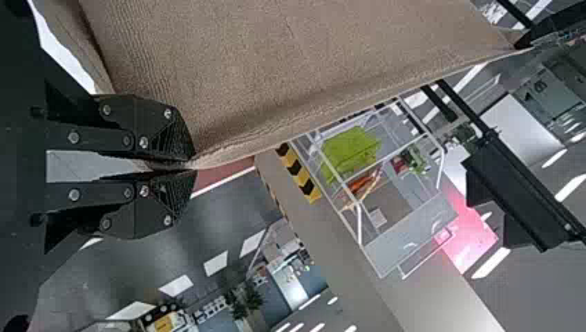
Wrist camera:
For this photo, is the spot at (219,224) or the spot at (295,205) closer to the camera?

spot at (295,205)

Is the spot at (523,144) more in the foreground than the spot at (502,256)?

no

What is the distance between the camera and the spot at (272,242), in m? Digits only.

7.93

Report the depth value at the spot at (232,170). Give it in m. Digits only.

3.07

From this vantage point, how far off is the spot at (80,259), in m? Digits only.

2.80

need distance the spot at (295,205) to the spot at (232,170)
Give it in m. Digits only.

0.79

